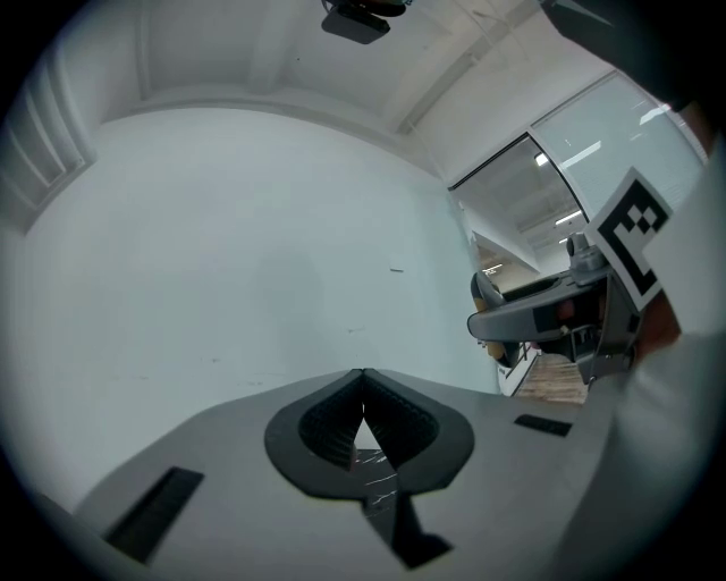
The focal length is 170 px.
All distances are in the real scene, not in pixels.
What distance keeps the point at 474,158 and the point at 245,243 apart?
210.8 centimetres

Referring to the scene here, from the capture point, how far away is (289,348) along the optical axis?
0.54 meters

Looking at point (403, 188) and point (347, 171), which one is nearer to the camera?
point (347, 171)

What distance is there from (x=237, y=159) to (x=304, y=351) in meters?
0.92

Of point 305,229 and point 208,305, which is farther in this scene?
point 305,229

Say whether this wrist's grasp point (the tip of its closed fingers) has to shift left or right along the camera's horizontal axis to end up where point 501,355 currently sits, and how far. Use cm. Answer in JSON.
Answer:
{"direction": "right", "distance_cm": 12.1}

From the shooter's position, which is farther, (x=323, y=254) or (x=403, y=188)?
(x=403, y=188)

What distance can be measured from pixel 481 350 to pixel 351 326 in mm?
1101

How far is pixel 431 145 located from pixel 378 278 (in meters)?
2.10

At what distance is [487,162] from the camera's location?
1281 mm

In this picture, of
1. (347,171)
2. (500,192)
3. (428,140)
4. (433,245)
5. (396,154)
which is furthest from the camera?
(500,192)

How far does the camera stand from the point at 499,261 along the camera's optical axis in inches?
230.60

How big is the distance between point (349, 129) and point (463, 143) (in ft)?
4.04

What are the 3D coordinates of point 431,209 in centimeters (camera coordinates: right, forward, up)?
(54.9, 123.1, 62.0)

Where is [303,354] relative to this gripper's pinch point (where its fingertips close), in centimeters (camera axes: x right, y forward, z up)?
(-21.2, 44.9, -18.1)

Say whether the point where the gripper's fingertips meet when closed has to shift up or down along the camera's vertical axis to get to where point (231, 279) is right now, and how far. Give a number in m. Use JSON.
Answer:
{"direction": "up", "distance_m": 0.081}

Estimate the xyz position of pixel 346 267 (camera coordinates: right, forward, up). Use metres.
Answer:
(-0.067, 0.731, 0.088)

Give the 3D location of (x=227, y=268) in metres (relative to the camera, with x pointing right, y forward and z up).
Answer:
(-0.465, 0.502, 0.067)

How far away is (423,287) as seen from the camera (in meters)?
0.94

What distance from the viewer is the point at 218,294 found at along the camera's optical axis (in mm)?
470

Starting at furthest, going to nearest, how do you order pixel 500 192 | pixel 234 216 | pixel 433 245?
pixel 500 192, pixel 433 245, pixel 234 216

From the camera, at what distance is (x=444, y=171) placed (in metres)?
1.59

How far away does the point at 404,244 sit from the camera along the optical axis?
952 mm

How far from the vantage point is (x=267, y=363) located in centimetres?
49.5

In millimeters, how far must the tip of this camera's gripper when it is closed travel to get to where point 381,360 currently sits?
644

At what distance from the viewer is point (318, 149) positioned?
0.84 m

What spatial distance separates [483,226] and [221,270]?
10.240 feet
